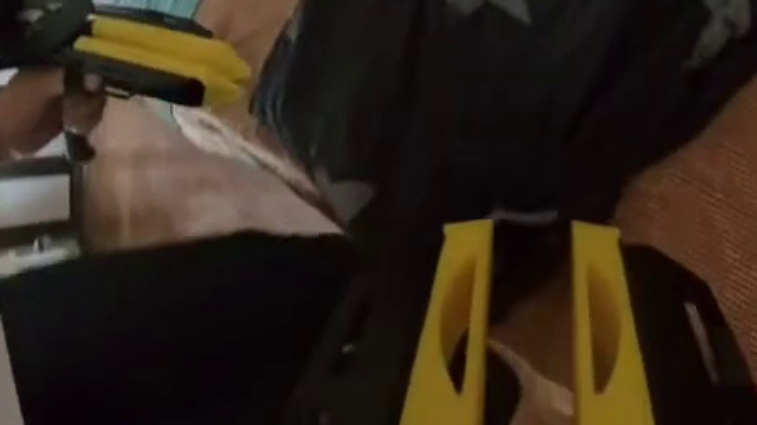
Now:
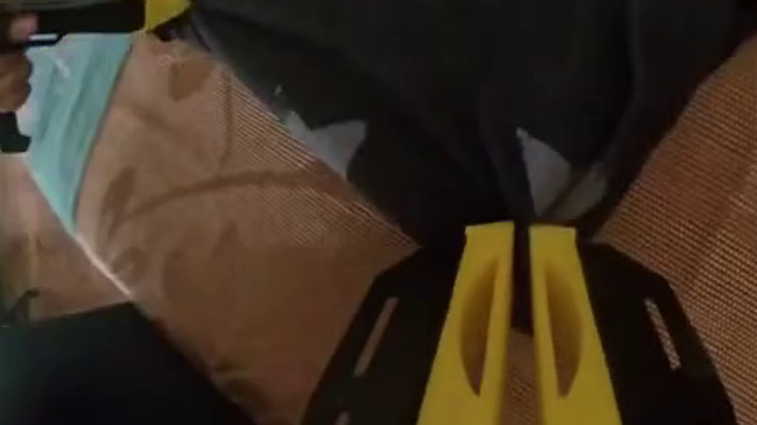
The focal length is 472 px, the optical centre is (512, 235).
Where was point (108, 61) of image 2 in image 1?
out of view
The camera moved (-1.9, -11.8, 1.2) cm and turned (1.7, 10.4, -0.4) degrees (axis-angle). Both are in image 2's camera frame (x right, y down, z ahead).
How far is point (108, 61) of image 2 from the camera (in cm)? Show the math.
In image 1: out of view, so can't triangulate
Estimated depth ≈ 28.3 cm
